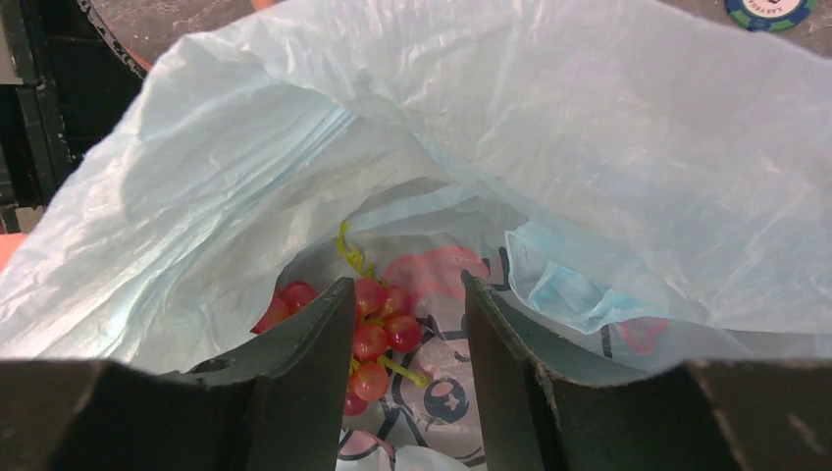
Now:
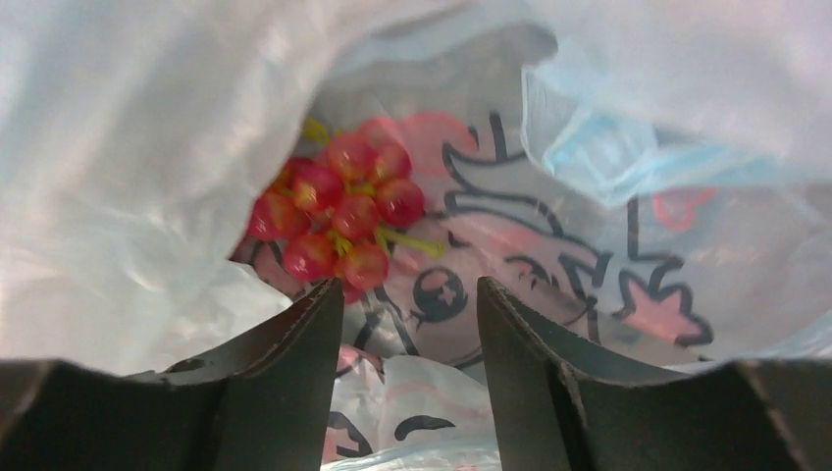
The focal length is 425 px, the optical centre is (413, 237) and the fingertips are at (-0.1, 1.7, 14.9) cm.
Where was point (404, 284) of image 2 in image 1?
[417, 390]
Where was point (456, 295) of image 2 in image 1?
[459, 403]
